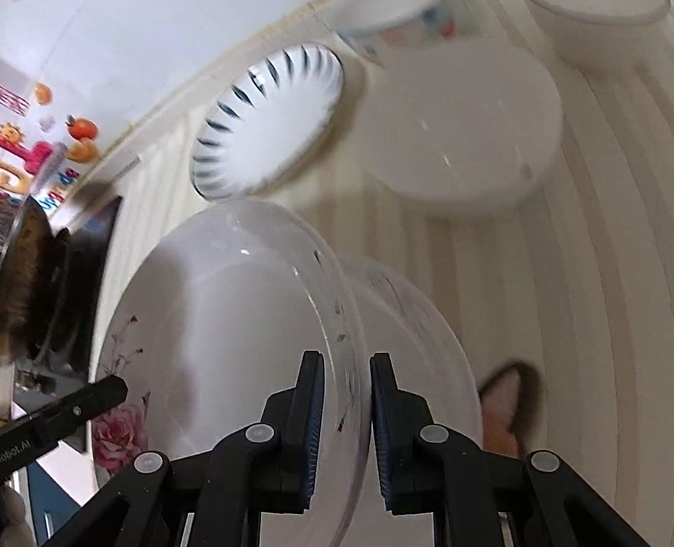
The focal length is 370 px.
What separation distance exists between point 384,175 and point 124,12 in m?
0.377

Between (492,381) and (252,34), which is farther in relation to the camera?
(252,34)

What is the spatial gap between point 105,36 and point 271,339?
428 mm

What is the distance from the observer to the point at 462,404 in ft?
0.469

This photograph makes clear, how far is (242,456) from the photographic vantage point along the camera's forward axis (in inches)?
2.75

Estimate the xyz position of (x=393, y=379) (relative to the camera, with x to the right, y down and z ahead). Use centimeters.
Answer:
(1.6, 3.1, 10.2)

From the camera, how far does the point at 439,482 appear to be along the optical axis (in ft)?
0.215

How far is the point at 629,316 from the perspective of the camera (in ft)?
0.475

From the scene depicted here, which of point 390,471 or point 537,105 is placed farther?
point 537,105

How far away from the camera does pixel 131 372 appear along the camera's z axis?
0.209 meters

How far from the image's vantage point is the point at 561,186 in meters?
0.184

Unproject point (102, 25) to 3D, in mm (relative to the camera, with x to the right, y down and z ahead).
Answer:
(-278, -291, 290)

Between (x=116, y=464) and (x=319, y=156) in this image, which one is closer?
(x=116, y=464)

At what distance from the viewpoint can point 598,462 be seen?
131mm

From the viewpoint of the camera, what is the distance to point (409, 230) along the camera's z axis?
0.751 feet

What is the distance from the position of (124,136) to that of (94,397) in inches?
18.60

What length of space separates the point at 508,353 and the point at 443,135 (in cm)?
12.2

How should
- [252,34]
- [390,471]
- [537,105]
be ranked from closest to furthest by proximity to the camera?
[390,471], [537,105], [252,34]

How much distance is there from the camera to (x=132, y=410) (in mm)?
197

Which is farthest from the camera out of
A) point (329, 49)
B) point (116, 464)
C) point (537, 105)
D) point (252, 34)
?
point (252, 34)

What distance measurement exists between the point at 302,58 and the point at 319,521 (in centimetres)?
37.0

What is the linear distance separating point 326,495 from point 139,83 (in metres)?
0.509

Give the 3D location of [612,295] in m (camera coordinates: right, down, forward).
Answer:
(0.145, 0.012, 0.153)
